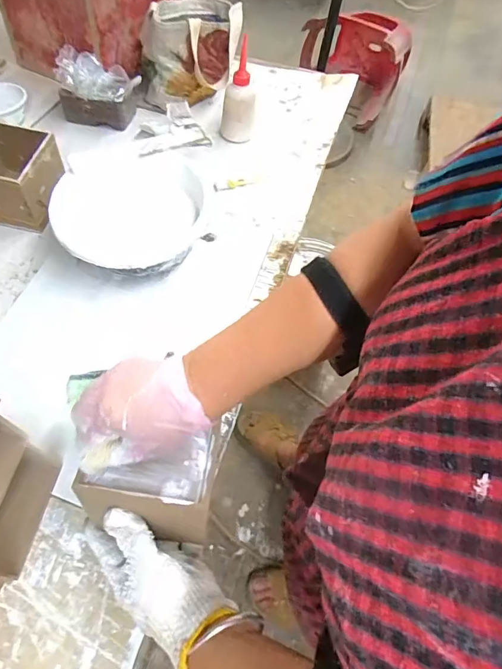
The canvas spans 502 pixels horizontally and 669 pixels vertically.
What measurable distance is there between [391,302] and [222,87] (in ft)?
2.434

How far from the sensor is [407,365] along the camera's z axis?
0.217m

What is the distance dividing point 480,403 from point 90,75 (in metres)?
0.817

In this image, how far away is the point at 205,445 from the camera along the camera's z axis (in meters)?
0.397

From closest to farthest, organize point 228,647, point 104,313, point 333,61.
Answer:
1. point 228,647
2. point 104,313
3. point 333,61

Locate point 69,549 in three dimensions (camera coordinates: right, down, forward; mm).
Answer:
(-187, 218, 451)

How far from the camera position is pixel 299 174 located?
2.459 feet

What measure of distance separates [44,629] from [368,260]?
0.445 m

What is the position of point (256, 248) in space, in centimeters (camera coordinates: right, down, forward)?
(0.6, -13.5, 66.2)

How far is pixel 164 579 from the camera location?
0.365 meters

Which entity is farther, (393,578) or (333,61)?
(333,61)

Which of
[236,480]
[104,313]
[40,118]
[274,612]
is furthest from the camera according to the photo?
[236,480]

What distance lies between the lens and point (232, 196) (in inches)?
28.17

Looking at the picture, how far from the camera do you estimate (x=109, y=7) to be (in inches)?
27.30

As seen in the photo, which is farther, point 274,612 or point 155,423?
point 274,612

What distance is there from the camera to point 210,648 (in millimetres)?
324

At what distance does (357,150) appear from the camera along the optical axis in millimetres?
1818

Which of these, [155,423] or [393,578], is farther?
[155,423]

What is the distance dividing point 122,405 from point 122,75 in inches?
27.09

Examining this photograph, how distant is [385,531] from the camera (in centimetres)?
19.4

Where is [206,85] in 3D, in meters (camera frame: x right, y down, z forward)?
(-0.087, -0.486, 0.800)

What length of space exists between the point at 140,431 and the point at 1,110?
2.314ft

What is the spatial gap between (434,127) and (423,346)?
1.946 metres
